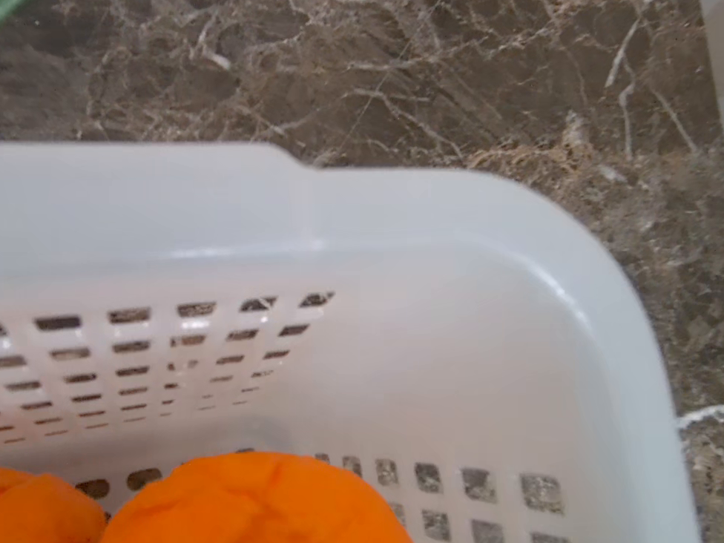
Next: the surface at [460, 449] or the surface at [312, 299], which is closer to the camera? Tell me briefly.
The surface at [312, 299], I think.
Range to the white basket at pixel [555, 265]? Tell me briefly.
Estimated at 9 centimetres.
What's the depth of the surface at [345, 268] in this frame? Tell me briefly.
Approximately 8 centimetres.
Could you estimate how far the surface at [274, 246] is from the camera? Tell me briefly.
Somewhere near 7 centimetres.
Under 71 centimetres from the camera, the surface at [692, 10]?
yes
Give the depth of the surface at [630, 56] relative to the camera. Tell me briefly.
29 centimetres, roughly.
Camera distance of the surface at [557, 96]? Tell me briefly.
26 centimetres.
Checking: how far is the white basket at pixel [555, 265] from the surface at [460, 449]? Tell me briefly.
Close to 4 centimetres.
